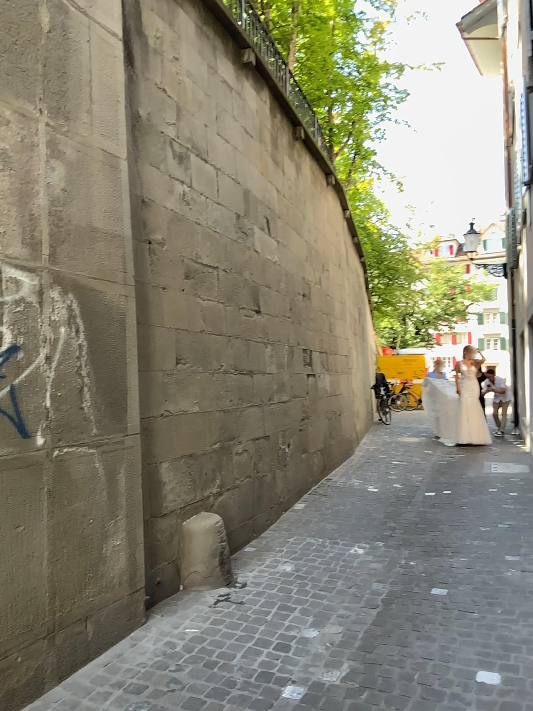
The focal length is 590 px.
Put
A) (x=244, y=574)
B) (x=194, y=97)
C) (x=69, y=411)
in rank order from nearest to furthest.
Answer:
1. (x=69, y=411)
2. (x=244, y=574)
3. (x=194, y=97)

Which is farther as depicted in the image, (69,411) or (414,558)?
(414,558)

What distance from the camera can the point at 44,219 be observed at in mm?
2922

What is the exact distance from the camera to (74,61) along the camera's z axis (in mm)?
3217

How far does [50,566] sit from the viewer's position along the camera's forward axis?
9.48ft

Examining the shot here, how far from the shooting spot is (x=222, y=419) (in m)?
4.77

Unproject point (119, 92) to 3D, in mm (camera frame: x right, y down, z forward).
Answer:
(-889, -1568, 3555)

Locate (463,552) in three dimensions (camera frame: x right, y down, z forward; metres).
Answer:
(1.49, 1.51, 4.51)

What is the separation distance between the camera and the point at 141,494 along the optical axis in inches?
145

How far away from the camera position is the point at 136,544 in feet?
11.6

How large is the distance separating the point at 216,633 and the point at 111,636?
1.90 feet

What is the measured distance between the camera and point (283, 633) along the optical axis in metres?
3.36

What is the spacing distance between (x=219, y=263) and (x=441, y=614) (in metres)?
3.03

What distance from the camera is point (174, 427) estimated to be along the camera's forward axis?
162 inches

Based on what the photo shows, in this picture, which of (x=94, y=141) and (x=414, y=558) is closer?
(x=94, y=141)

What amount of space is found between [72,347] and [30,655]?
148 centimetres

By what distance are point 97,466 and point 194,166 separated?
99.4 inches

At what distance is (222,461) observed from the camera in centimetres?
473

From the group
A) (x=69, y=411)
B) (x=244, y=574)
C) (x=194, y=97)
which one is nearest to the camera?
(x=69, y=411)

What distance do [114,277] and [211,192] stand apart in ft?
5.75

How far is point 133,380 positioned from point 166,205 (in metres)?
1.38

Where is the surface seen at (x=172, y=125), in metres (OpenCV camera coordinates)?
(-0.70, -1.67, 4.33)
